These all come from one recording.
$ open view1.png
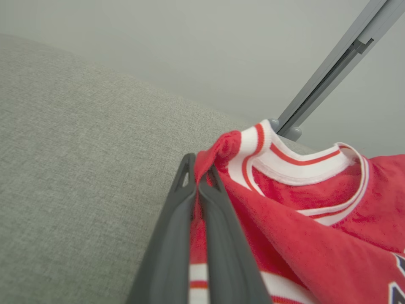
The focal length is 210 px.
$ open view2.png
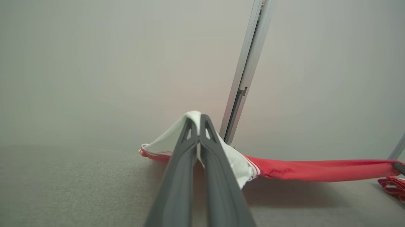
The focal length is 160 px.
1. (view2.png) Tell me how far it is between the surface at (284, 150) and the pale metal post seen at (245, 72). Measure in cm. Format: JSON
{"answer_cm": 43.7}
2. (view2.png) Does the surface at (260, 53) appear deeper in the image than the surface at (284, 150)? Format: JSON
{"answer": false}
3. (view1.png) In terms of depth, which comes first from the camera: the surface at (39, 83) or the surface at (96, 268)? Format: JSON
{"answer": "surface at (96, 268)"}
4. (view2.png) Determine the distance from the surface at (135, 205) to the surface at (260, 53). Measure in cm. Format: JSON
{"answer_cm": 57.2}
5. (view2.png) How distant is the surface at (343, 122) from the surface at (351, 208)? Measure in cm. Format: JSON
{"answer_cm": 60.8}
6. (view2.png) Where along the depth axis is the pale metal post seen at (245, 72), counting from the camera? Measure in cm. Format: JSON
{"answer_cm": 58.1}
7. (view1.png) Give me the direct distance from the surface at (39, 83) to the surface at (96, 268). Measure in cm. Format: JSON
{"answer_cm": 19.2}
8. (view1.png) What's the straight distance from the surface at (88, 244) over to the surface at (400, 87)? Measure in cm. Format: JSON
{"answer_cm": 68.3}
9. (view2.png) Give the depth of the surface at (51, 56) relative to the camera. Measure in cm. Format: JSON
{"answer_cm": 45.5}
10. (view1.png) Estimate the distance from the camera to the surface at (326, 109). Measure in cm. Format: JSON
{"answer_cm": 54.8}
